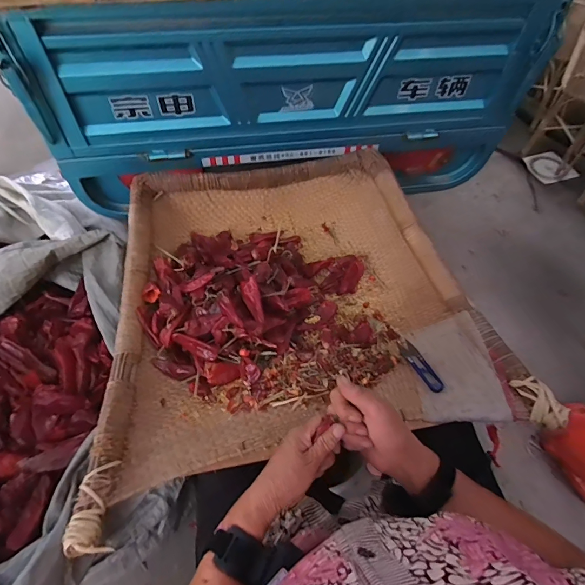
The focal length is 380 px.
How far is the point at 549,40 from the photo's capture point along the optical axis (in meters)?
0.81

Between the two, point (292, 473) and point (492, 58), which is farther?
point (492, 58)

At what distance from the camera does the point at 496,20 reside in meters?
0.80

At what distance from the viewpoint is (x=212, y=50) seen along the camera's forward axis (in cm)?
73.7

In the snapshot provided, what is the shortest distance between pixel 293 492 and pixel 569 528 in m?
0.98

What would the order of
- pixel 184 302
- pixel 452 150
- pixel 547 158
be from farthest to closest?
pixel 547 158 > pixel 452 150 > pixel 184 302

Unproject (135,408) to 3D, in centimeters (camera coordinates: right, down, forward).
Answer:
(-23.9, 17.7, 58.6)

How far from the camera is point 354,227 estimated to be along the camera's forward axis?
34.83 inches

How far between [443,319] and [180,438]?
0.49 m

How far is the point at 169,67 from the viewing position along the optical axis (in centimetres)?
75.2

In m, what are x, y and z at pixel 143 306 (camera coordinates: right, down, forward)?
(-0.261, 0.025, 0.672)

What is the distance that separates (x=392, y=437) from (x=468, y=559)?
0.15 metres

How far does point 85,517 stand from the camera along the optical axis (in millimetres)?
453

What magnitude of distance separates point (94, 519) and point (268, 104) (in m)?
0.81

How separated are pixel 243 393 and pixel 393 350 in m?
0.28

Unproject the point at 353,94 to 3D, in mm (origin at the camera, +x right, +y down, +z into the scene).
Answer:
(138, -446, 865)

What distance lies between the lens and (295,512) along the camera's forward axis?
1.647ft

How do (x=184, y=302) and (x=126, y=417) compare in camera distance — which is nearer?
(x=126, y=417)

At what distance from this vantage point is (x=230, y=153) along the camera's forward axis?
91.9 cm

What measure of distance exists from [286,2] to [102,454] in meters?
0.79

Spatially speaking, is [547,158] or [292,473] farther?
[547,158]

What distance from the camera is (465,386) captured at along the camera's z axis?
1.997ft

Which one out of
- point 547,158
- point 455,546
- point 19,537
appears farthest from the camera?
point 547,158
